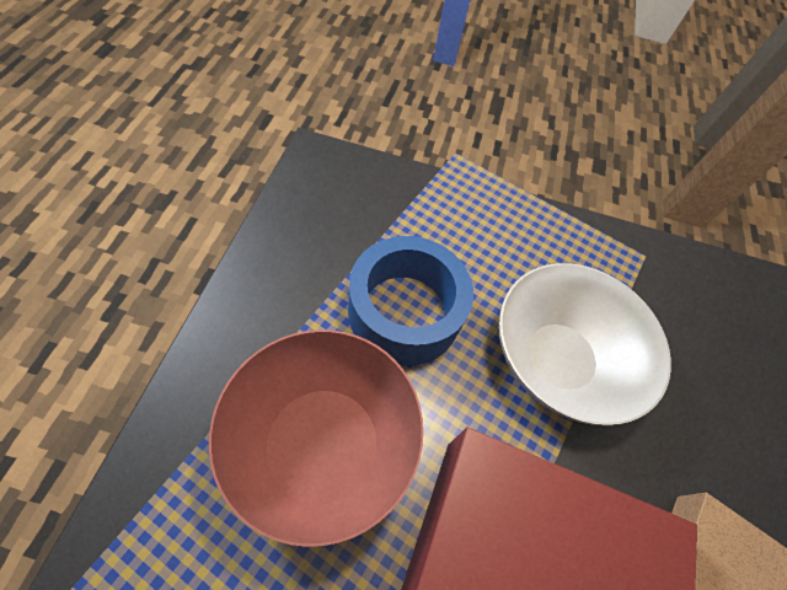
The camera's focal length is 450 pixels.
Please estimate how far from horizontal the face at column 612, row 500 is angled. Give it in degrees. About 0°.
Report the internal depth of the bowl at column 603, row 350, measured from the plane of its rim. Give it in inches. About 1.7in.
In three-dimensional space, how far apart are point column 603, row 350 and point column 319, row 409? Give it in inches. About 10.3in.
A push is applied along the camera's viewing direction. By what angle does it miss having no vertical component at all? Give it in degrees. About 60°.
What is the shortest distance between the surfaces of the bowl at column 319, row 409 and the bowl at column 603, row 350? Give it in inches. About 3.4in.
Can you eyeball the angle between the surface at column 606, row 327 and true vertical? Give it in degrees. About 52°.
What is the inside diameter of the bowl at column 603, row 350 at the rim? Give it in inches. About 5.6in.
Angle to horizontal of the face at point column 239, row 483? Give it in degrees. About 67°.
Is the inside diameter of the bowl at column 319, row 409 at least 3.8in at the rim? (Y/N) Y.
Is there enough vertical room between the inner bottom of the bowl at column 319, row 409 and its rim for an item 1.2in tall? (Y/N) Y.
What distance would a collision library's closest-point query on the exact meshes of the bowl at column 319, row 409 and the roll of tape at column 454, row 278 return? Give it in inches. About 0.7in.
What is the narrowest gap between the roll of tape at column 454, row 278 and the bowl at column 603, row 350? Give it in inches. About 1.0in.
